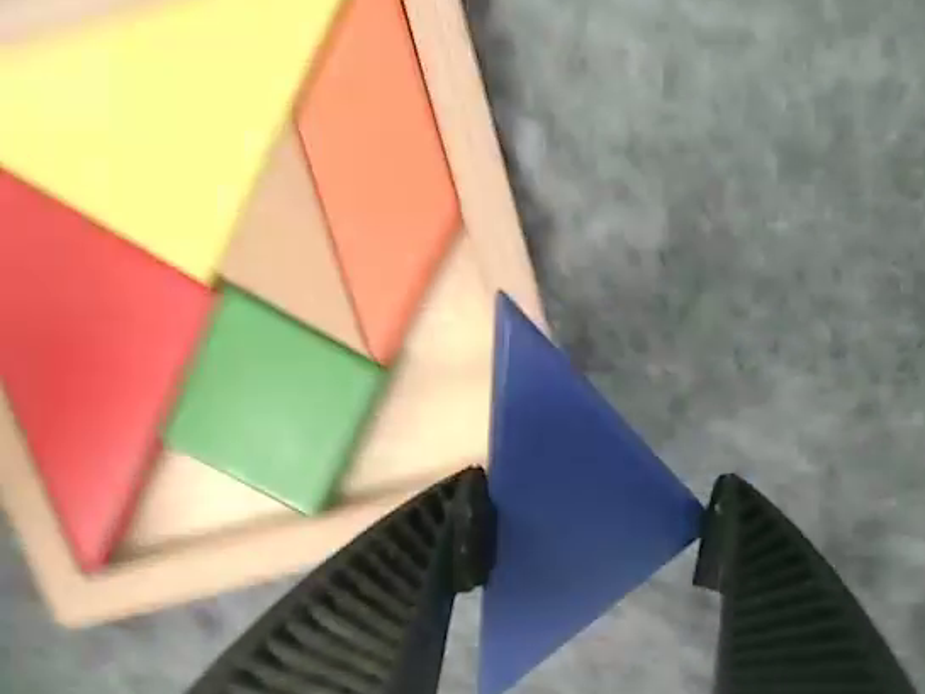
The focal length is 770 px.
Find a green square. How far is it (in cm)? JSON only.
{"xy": [274, 408], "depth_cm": 16.1}
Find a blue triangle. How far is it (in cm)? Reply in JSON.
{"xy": [594, 514], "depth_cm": 12.4}
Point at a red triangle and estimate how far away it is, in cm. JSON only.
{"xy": [99, 323], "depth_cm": 16.1}
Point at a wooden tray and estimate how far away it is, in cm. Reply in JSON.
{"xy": [206, 535], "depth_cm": 17.4}
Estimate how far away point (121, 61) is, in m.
0.149
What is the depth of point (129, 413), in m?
0.164
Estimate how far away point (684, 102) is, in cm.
15.4
